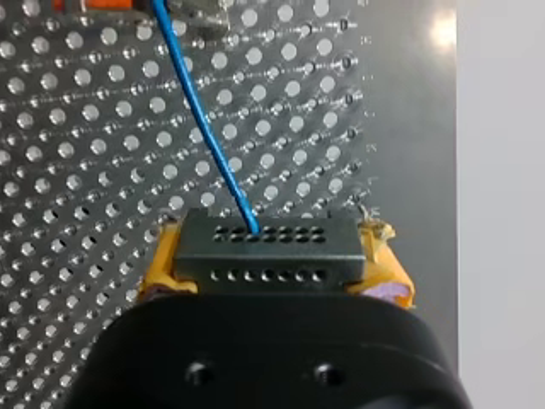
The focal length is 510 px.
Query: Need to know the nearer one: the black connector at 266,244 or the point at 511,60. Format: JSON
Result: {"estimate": "black connector at 266,244"}
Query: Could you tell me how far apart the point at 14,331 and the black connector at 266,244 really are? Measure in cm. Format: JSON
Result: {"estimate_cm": 29.2}
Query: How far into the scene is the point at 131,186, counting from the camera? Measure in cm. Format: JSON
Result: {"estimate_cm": 31.5}
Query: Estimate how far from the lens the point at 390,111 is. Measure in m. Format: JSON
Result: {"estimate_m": 0.298}
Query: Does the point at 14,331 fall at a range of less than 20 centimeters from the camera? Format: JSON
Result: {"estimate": false}
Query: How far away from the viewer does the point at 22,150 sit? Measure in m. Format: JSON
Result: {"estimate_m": 0.310}
